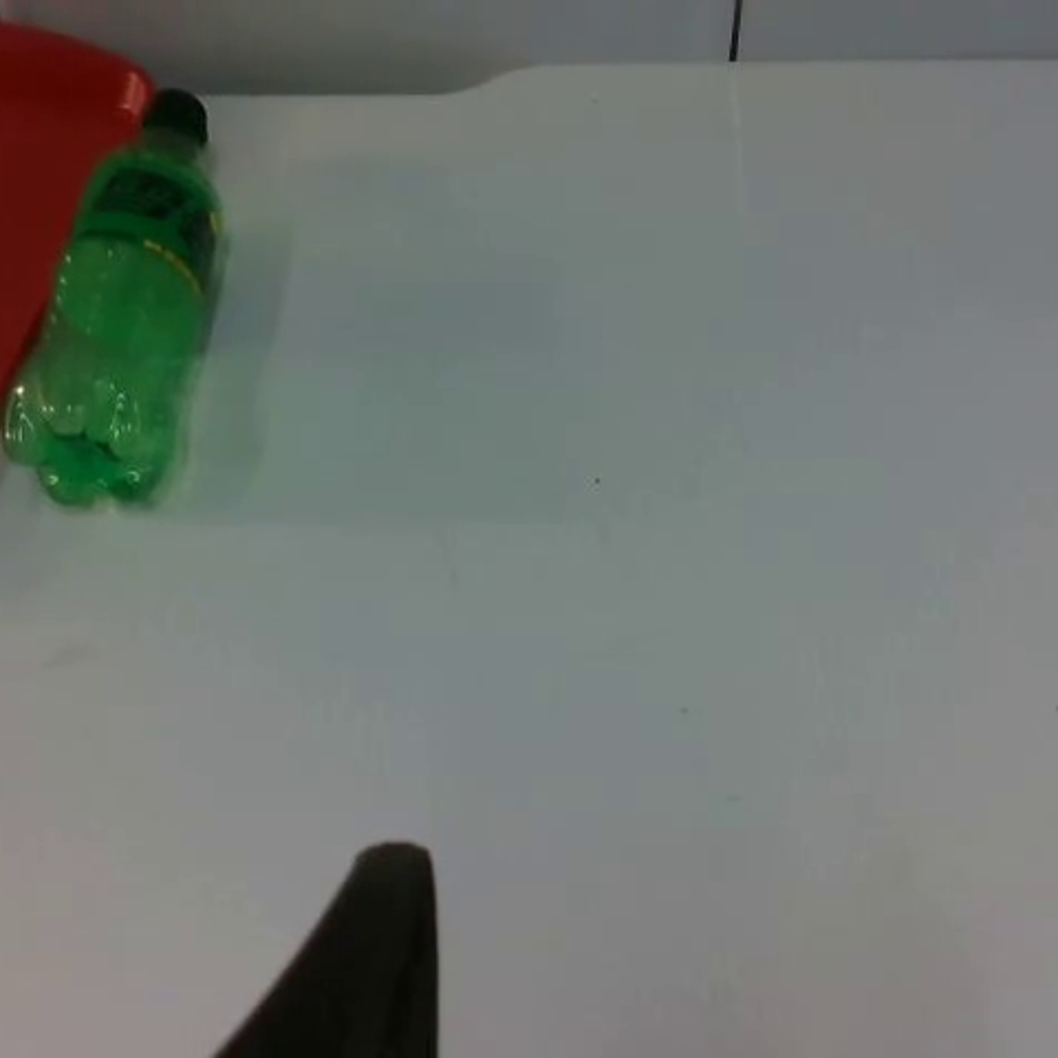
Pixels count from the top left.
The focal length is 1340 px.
In the real world, how wide is the green bottle at pixel (95, 402)?
62 mm.
Find the depth of the green bottle at pixel (95, 402).
505 mm.
